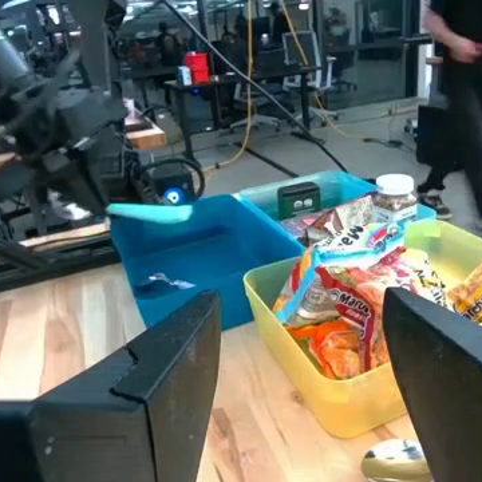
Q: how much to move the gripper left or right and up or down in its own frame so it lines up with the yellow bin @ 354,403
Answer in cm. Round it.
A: It's 5 cm right and 17 cm down.
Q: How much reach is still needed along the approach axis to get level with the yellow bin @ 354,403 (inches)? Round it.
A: Roughly 6 in ahead of the tips.
